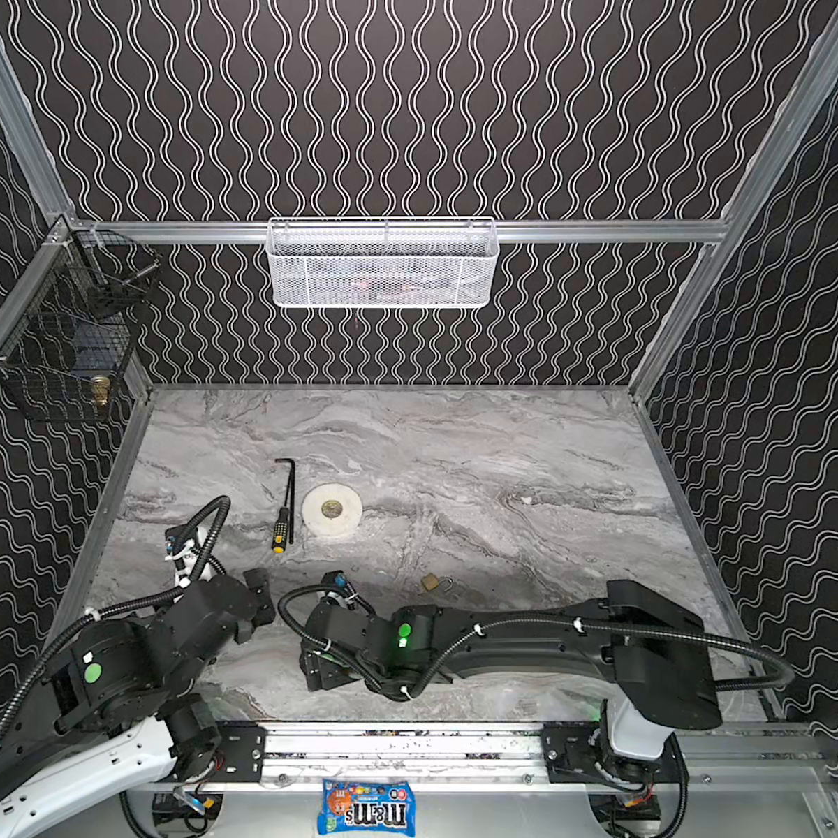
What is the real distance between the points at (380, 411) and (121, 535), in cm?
58.8
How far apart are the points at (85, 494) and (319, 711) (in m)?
0.616
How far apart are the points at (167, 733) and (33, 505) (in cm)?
45.5
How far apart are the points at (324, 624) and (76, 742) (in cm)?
25.5
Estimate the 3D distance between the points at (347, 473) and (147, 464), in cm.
41.9
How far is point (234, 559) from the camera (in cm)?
95.5
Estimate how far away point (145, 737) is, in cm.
62.8
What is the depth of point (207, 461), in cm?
109.9
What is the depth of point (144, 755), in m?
0.611
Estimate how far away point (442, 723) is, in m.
0.788
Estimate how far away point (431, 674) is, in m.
0.524
